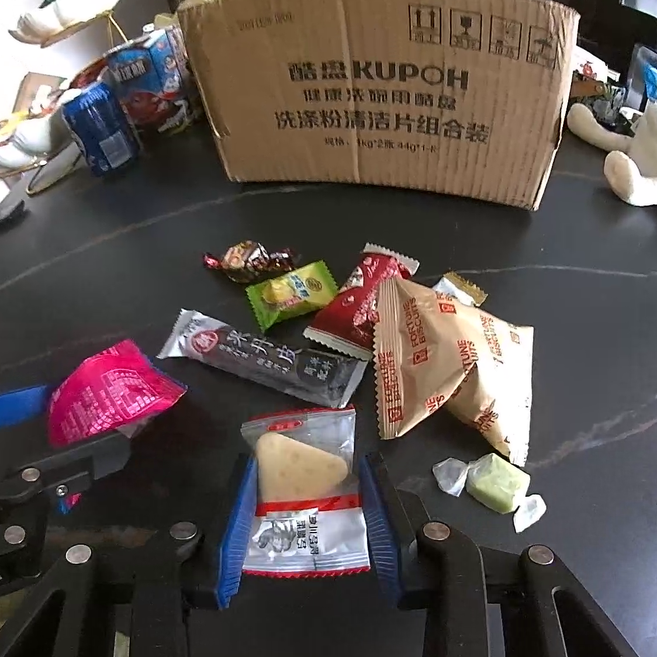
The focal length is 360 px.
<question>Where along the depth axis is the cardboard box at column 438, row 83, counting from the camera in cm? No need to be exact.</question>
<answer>15cm</answer>
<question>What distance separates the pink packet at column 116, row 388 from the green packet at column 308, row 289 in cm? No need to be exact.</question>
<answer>11cm</answer>
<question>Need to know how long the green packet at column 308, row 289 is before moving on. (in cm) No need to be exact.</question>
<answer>5cm</answer>
